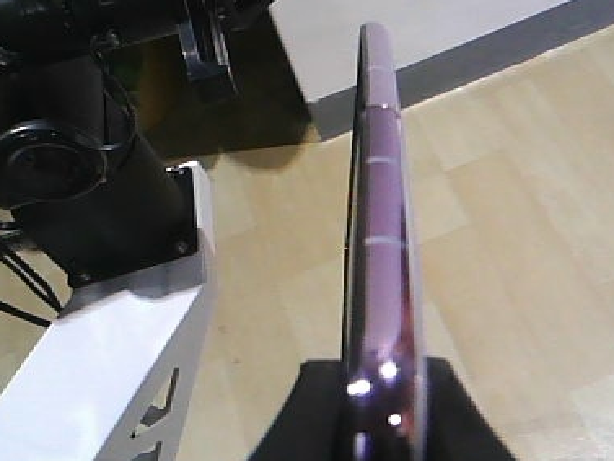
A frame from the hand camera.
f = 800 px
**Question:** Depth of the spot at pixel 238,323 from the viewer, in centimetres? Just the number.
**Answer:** 146

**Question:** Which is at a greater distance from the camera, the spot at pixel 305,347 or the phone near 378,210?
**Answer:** spot at pixel 305,347

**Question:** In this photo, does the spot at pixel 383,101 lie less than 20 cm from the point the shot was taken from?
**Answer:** yes

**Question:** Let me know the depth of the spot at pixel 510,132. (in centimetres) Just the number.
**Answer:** 158

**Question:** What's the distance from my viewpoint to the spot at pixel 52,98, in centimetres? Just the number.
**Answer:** 43

